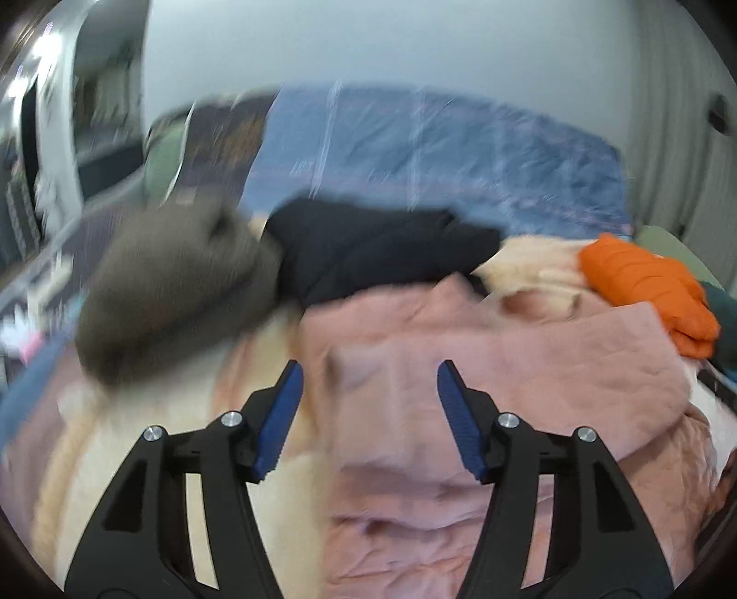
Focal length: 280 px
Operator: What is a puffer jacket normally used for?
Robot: Keeping warm in cold weather
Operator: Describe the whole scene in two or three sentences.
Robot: Several soft garments in pink, black, orange and grey-brown are piled on a pale surface, with a blue plaid fabric behind them. Two dark gripper fingers with blue pads reach in from the bottom of the view. A plain pale wall and a light curtain are in the background.
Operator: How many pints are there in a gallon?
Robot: Eight pints
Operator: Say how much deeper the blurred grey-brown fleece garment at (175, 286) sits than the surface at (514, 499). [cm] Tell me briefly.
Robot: 18.0 cm.
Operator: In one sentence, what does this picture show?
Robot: A two-fingered gripper is held open in front of a pile of clothes and soft fabrics in a room.
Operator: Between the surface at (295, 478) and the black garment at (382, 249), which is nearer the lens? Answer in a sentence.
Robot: It looks like the surface at (295, 478) is nearer.
